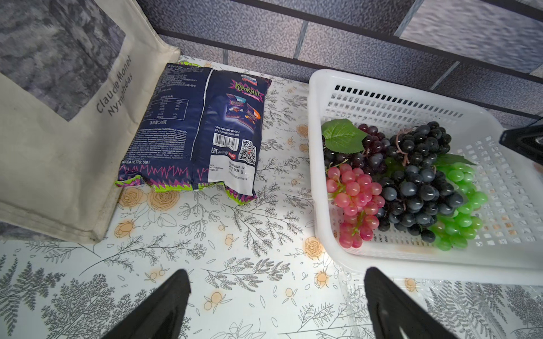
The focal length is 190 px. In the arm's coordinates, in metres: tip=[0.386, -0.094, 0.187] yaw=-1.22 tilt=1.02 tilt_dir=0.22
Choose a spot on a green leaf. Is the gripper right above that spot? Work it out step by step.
Green leaf: pixel (344, 137)
Going straight down, the gripper lands at: (245, 283)
Offset right in the image ≈ 0.135 m
Offset up in the image ≈ 0.187 m
Image right, in the arm's axes = (cos(yaw), sin(yaw)) = (cos(-1.22), sin(-1.22)) = (0.344, -0.939)
Image up, in the arm's axes = (-sin(yaw), cos(yaw)) = (0.939, 0.344)
Move = offset right × image right + offset up × image up = 0.135 × (0.344, -0.939) + 0.187 × (0.939, 0.344) = (0.222, -0.062) m
Target = tip + move = (0.386, -0.094) + (0.222, -0.062) = (0.608, -0.156) m
Length of the move = √(0.222² + (-0.062)²) = 0.230 m
Lined up (within 0.02 m)? 0.230 ≥ 0.02, so no
